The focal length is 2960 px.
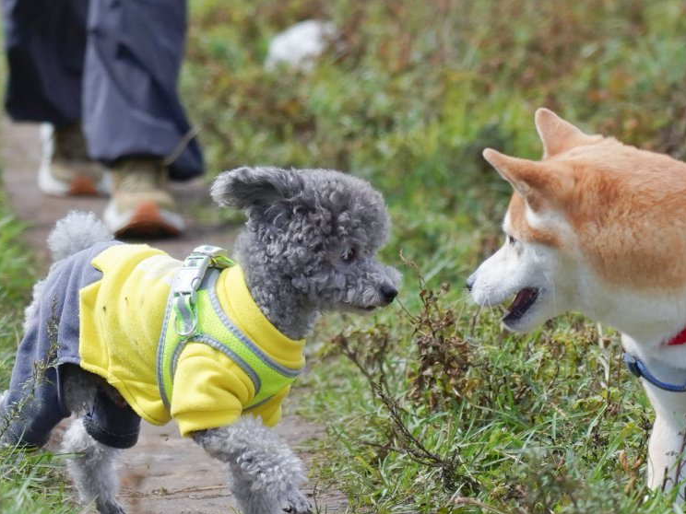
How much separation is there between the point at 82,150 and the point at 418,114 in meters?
1.49

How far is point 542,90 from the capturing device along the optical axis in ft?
44.3

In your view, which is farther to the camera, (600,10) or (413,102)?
(600,10)

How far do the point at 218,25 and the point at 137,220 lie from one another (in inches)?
246

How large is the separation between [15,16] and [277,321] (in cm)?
495

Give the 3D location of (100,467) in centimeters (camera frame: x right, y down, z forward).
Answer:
(-60, 52, 740)

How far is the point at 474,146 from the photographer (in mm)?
12250

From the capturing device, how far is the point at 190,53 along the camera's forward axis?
15333 mm

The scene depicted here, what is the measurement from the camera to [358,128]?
12.7m

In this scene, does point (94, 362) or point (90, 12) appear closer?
point (94, 362)

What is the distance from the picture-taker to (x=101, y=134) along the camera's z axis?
10848 millimetres

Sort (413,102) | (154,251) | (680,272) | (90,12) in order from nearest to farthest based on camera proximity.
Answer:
1. (680,272)
2. (154,251)
3. (90,12)
4. (413,102)

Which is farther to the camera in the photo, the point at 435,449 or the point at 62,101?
the point at 62,101

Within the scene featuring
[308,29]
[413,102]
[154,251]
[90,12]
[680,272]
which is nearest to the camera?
[680,272]

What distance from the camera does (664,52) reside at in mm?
14580

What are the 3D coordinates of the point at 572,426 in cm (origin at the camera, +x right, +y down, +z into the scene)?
(61, 46, 792)

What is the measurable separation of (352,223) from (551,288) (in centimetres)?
66

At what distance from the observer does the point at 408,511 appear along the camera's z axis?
7.43 metres

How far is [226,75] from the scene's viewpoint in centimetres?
1406

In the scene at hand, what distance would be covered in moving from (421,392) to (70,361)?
126 cm

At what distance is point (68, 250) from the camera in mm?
7788

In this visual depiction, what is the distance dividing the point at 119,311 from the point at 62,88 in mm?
5282

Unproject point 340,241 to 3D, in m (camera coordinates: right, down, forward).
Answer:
(-0.01, -0.04, 7.00)
